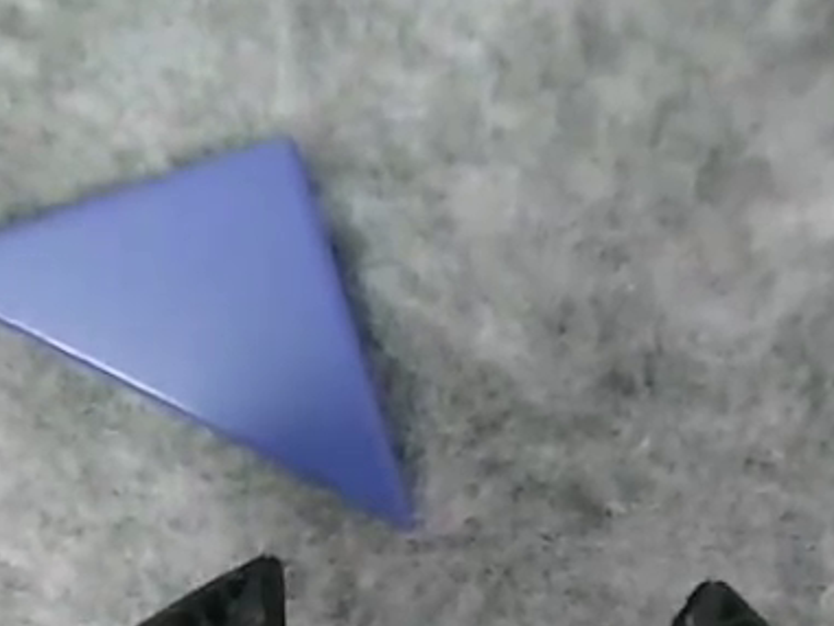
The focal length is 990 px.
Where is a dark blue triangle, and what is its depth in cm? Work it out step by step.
Position in the image: (187, 311)
Endpoints: (154, 397), (286, 140)
Span in pixels = √((286 − 154)² + (397 − 140)²) = 289 px
Real span ≈ 3.4 cm
Depth = focal length × real span / span in pixels = 990 × 3.4 / 289 = 11.6 cm
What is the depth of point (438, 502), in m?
0.131
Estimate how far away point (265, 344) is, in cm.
11.9
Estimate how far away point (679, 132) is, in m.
0.123
